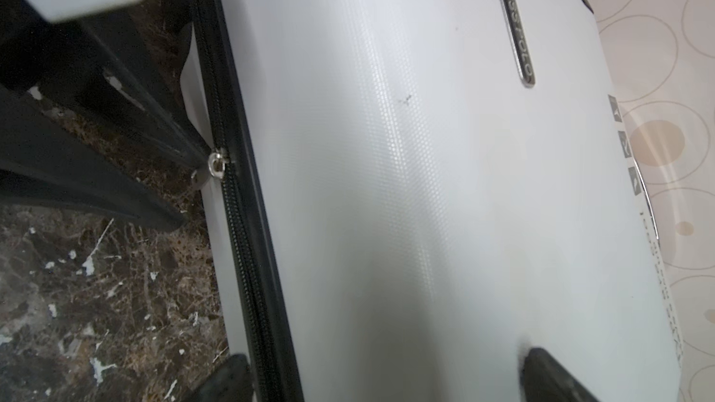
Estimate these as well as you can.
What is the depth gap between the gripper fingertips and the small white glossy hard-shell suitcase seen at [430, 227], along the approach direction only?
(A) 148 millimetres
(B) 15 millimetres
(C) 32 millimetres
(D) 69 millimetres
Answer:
B
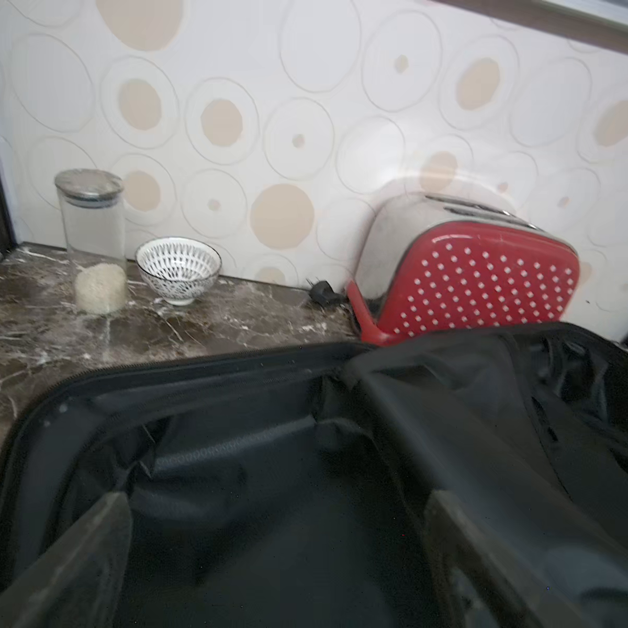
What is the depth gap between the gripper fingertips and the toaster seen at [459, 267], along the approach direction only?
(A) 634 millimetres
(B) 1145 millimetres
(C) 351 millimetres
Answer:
C
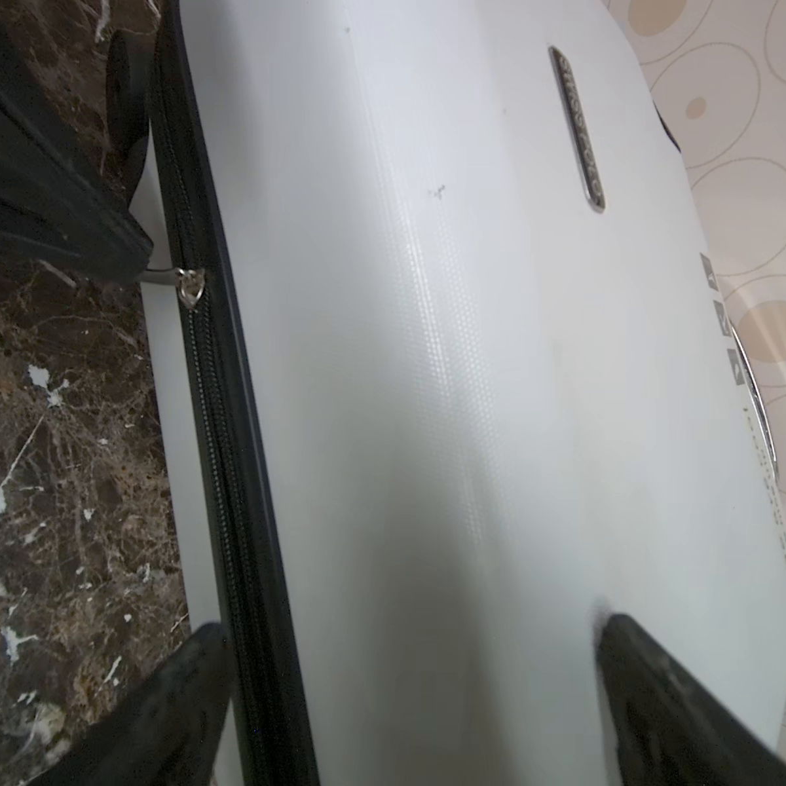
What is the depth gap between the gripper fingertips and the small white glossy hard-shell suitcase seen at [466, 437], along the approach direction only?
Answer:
10 millimetres
